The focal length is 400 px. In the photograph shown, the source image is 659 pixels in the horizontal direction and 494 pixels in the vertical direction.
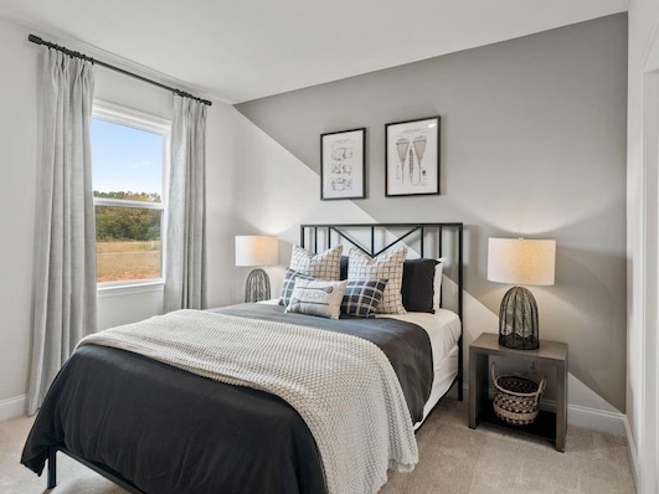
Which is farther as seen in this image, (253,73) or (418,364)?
(253,73)

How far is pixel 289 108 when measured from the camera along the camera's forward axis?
403cm

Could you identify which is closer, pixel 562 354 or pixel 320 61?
pixel 562 354

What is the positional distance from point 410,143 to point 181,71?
6.91ft

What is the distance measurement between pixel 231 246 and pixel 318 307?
2042 mm

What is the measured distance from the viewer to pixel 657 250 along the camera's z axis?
178 centimetres

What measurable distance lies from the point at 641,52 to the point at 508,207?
122 cm

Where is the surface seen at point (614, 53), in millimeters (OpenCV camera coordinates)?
(1839, -1243, 2452)

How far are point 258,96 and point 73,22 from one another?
172 centimetres

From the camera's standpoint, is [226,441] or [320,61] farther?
[320,61]

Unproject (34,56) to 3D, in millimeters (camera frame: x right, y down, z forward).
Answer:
(-2085, -1351, 2926)

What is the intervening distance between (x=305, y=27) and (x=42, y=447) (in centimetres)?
287

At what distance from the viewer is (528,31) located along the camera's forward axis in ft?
8.88

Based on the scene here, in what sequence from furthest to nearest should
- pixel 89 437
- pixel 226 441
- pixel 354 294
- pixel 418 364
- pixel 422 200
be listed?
1. pixel 422 200
2. pixel 354 294
3. pixel 418 364
4. pixel 89 437
5. pixel 226 441

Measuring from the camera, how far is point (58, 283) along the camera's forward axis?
298 centimetres

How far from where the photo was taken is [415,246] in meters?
3.29

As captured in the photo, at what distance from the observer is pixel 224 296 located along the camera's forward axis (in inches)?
172

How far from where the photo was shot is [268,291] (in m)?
4.08

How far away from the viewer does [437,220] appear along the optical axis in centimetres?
318

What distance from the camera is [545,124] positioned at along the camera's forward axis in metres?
2.71

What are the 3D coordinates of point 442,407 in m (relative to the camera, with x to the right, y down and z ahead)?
(0.84, 1.18, 2.92)

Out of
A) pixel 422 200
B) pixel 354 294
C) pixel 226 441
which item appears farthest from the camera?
pixel 422 200

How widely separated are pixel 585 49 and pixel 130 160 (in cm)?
370
